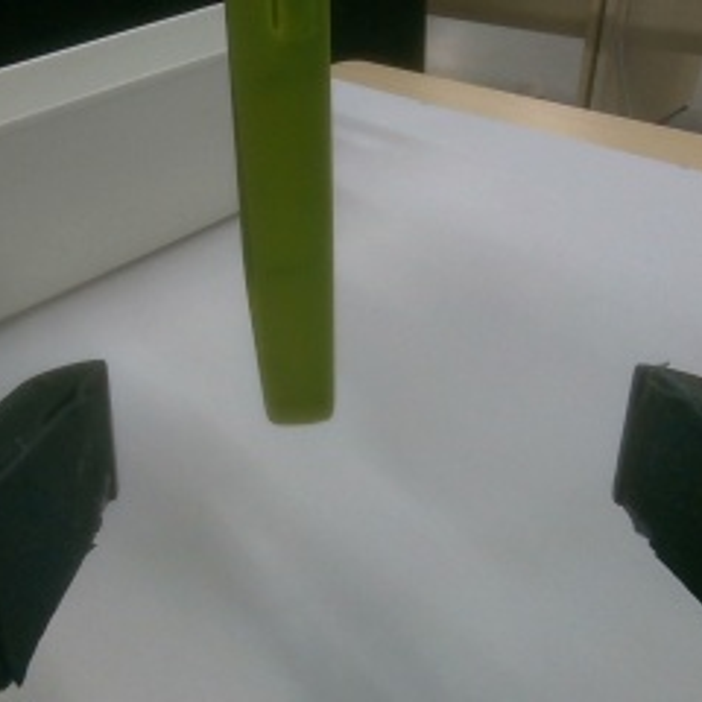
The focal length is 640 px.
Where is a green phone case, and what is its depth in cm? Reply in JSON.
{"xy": [273, 244], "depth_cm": 10.6}
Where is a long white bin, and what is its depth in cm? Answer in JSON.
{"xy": [51, 168], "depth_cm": 29.8}
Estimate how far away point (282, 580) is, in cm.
20.2
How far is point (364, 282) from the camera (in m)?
0.319
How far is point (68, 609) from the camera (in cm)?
20.2
